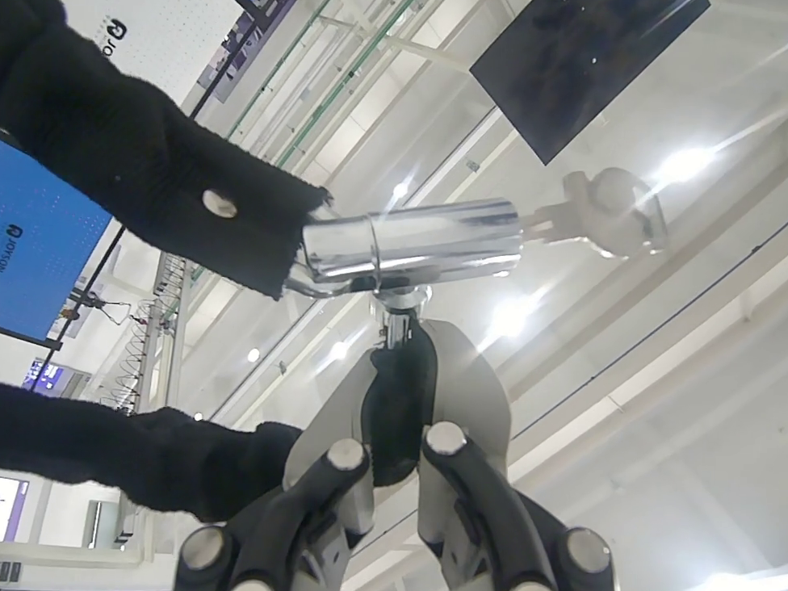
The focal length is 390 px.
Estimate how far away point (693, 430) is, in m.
3.421
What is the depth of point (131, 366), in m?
6.029
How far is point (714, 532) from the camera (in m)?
3.201
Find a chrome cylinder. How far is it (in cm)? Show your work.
Location: (412, 246)
Edges: (397, 209), (406, 287)
Apparent span = √((406 − 397)² + (287 − 209)²) = 79 px
Physical span ≈ 2.1 cm
Depth = focal length × physical span / apparent span = 390 × 2.1 / 79 = 10.4 cm
